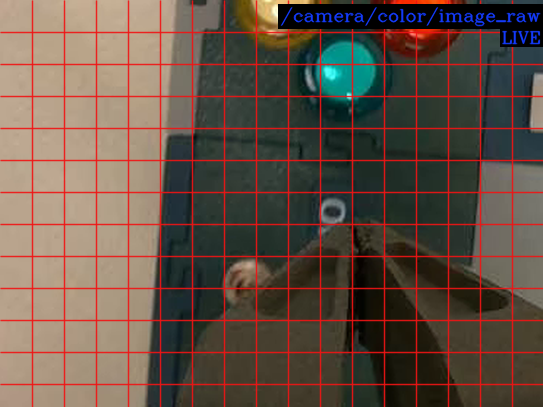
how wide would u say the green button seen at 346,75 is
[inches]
1.2 in
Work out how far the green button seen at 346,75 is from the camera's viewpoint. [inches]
8.2 in
